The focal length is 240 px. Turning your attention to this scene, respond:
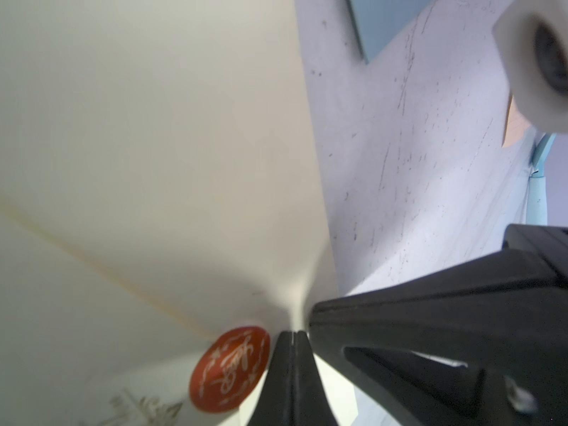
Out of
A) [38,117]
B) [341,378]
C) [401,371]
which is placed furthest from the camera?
[341,378]

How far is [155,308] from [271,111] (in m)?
0.062

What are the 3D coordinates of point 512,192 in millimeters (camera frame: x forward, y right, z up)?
(304, 305, 25)

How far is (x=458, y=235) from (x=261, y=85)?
220 mm

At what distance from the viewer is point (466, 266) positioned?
0.081 metres

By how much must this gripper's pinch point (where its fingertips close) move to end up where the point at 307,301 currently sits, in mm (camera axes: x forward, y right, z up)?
(9, 6, 13)

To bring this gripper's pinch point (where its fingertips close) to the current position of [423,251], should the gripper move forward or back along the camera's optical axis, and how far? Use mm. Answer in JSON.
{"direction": "forward", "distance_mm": 72}

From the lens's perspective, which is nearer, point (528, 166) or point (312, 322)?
point (312, 322)

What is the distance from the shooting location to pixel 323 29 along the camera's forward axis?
7.7cm

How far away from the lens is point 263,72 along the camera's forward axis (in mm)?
68

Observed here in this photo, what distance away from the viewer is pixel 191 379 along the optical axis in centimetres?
7.9

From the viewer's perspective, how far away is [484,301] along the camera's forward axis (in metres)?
0.066

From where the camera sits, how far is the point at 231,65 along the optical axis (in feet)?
0.207

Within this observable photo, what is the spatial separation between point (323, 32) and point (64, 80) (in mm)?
70

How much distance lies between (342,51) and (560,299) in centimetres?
9.3

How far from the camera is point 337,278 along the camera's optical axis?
0.372 feet

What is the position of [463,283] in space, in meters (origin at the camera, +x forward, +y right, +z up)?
(0.075, 0.058, -0.021)

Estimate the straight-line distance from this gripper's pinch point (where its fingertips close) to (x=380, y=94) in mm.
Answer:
105

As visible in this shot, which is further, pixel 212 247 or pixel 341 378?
pixel 341 378

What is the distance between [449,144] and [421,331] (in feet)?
0.443

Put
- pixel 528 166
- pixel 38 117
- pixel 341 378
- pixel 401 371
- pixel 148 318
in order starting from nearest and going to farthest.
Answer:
pixel 38 117, pixel 148 318, pixel 401 371, pixel 341 378, pixel 528 166

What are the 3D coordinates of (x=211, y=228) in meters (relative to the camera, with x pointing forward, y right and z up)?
(0.071, -0.021, -0.004)

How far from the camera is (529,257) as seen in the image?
7.3cm

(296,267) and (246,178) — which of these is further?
(296,267)

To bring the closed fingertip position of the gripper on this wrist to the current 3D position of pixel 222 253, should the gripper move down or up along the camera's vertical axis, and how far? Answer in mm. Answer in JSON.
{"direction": "up", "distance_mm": 38}

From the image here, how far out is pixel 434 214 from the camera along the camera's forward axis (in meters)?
0.165

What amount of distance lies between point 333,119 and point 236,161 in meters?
0.042
